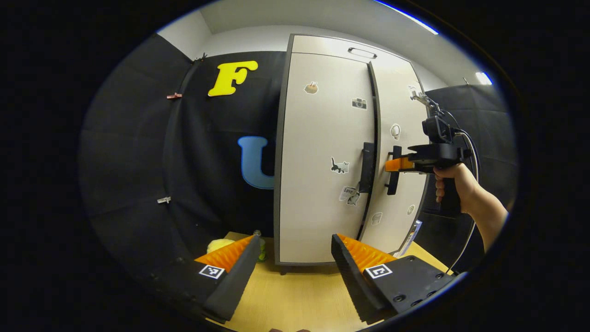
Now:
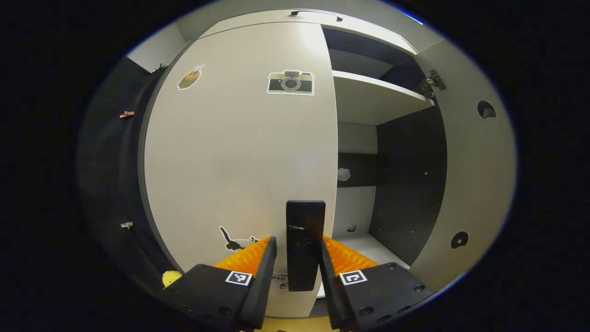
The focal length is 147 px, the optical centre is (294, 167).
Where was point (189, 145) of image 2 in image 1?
[321, 122]
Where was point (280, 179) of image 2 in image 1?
[357, 139]
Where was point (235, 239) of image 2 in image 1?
[337, 163]
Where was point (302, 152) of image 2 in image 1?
[364, 130]
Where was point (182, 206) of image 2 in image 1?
[312, 149]
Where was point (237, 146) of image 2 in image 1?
[343, 126]
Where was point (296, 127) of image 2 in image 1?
[362, 122]
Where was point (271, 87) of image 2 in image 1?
[353, 105]
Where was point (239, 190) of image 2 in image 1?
[343, 141]
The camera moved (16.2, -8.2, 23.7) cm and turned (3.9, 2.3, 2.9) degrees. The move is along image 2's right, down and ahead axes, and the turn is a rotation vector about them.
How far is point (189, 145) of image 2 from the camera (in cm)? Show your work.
Same point in image 1: (321, 122)
Lens distortion: too large to triangulate
Estimated depth ~ 13.0 cm
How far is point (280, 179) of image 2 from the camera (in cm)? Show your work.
Same point in image 1: (357, 139)
Lens distortion: too large to triangulate
Estimated depth ~ 13.5 cm
